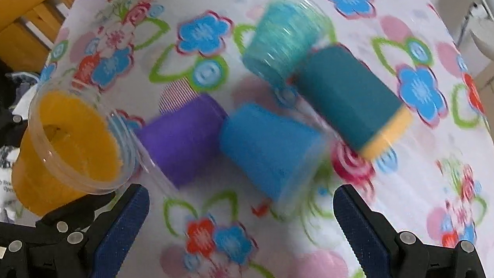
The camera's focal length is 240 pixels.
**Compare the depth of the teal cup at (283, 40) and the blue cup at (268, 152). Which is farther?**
the teal cup

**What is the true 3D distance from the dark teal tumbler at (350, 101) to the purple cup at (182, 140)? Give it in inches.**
5.6 in

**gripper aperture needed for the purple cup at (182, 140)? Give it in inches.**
2.7 in

